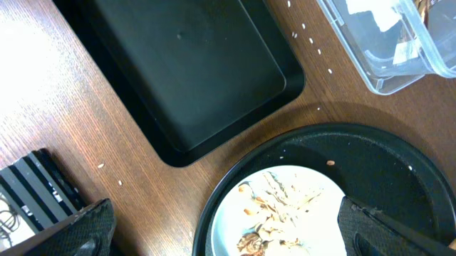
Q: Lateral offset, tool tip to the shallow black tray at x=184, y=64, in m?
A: Compared with the fingertips, the shallow black tray at x=184, y=64 sits off to the side by 0.054 meters to the left.
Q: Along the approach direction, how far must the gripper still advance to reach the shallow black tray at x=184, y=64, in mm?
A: The forward offset of the shallow black tray at x=184, y=64 from the gripper's fingertips along the tool axis is 221 millimeters.
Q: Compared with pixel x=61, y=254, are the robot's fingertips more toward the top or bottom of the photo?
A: The robot's fingertips are closer to the top edge than pixel x=61, y=254.
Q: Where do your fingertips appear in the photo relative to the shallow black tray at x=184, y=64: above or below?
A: In the photo, the fingertips are below the shallow black tray at x=184, y=64.
